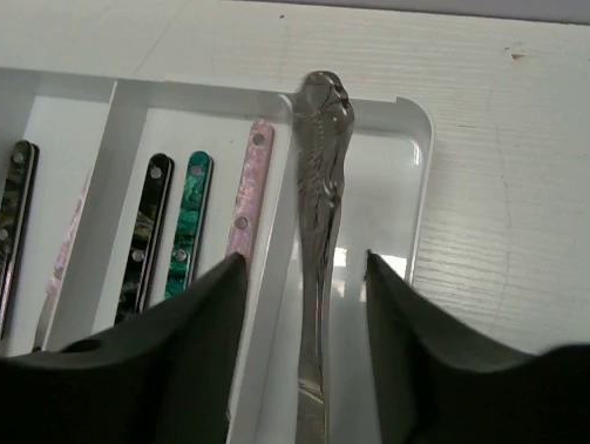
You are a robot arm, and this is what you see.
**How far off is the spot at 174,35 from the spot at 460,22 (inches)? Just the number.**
6.7

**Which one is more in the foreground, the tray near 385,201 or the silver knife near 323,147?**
silver knife

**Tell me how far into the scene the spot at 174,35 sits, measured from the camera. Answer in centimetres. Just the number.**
28.4

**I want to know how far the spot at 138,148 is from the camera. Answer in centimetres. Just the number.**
26.9

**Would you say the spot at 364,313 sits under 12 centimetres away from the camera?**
no

